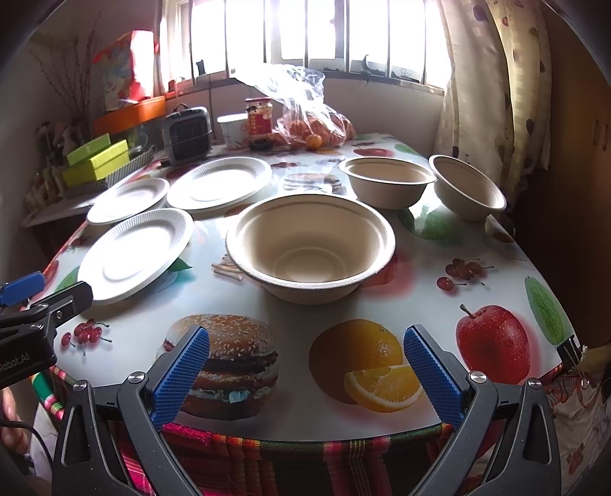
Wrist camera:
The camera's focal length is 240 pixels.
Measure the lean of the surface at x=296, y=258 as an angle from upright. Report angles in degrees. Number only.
82
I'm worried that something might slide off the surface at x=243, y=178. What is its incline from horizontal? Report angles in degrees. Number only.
12
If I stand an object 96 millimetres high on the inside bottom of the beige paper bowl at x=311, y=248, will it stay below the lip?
Nope
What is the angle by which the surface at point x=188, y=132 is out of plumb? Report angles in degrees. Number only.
1
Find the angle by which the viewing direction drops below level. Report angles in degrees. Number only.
39
